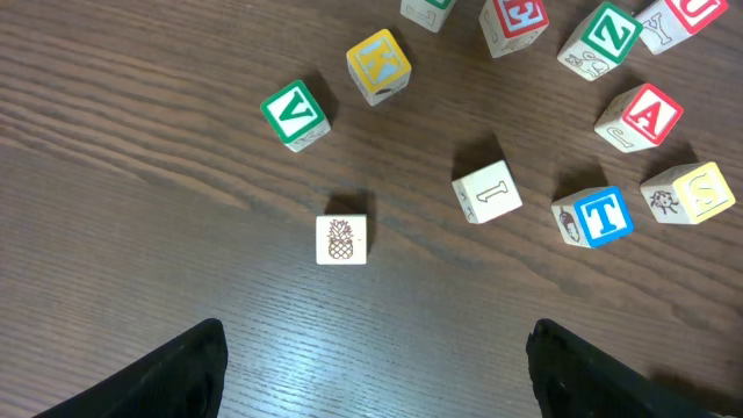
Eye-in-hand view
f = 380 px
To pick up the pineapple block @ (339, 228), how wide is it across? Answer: roughly 3.0 cm
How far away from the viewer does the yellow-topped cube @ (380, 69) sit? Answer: roughly 22.8 cm
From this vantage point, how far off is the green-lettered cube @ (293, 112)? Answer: roughly 22.8 cm
